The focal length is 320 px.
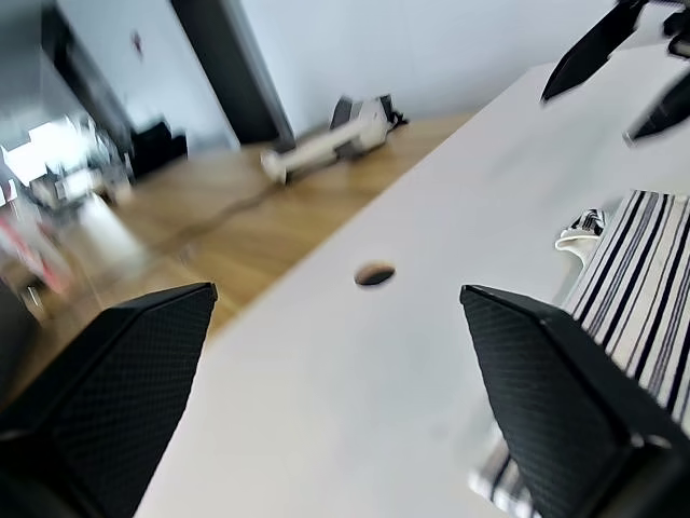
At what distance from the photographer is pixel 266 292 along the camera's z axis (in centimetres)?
40.1

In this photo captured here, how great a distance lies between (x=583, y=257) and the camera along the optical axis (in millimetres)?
262

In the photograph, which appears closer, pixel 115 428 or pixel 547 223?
pixel 115 428

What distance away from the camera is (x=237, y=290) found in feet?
1.429

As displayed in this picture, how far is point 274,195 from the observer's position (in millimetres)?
703

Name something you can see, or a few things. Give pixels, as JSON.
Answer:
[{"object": "warm brown wooden floor", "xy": [217, 217]}]

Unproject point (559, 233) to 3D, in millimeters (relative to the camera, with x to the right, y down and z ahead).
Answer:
(193, -40, 297)

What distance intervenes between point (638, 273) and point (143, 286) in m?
0.634

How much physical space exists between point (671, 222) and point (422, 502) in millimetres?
286

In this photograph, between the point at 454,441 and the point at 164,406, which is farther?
the point at 454,441

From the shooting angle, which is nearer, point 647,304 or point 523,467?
point 523,467

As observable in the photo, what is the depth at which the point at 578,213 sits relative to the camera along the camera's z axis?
12.17 inches

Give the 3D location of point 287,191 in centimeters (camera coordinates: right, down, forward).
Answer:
(-12.7, -18.3, 69.5)

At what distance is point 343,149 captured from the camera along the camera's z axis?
730mm

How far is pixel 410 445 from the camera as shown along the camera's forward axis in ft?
0.643

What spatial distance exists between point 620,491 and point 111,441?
8.1 cm

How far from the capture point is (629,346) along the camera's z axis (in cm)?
19.7

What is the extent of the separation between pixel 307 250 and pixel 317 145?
0.353m
